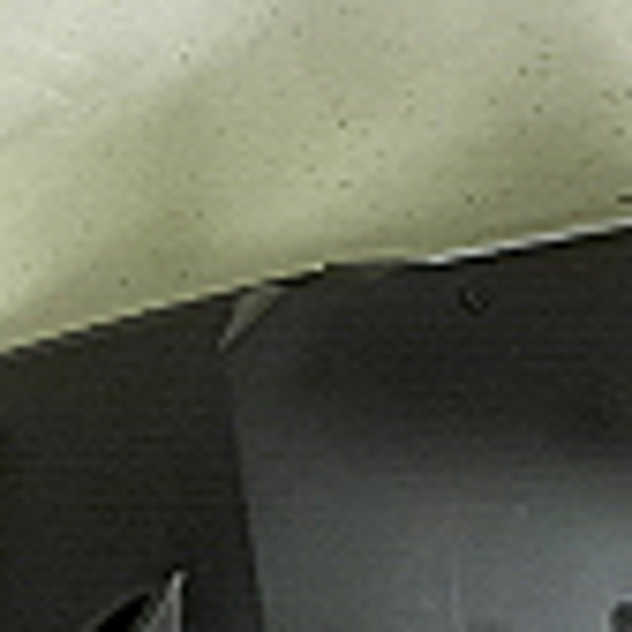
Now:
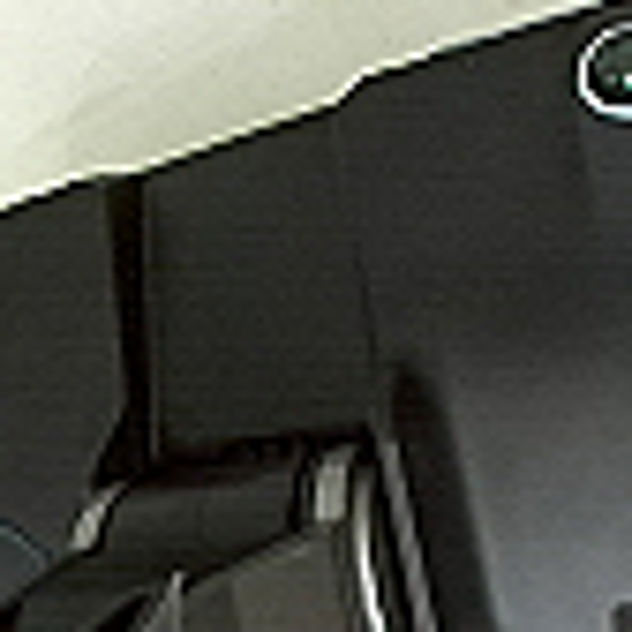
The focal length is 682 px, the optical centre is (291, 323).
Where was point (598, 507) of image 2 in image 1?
out of view
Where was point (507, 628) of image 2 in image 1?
out of view
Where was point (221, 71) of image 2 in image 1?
[119, 150]
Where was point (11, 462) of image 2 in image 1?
out of view
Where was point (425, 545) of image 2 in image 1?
out of view
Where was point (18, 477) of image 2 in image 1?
out of view
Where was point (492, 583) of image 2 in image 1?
out of view
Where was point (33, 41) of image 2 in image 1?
out of view
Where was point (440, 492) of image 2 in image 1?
out of view
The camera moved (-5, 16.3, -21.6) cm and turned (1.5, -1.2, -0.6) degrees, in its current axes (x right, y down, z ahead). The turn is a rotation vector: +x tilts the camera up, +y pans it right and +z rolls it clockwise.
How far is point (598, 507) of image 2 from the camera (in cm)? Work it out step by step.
Same point in image 1: out of view, so can't triangulate
Estimated depth ≈ 37.6 cm
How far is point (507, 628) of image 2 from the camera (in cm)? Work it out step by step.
Same point in image 1: out of view, so can't triangulate
Estimated depth ≈ 37.8 cm
